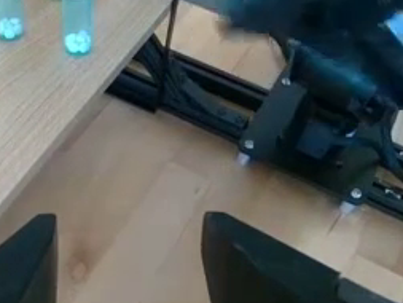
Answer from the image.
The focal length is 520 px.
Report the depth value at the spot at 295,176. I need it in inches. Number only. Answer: 20.8
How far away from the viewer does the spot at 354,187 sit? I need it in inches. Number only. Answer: 20.5
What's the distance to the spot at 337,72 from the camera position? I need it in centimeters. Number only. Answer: 46.7
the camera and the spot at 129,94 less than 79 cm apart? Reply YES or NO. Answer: YES
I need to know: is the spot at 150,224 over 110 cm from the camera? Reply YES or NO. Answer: NO
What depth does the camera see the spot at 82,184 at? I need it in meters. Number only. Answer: 0.495
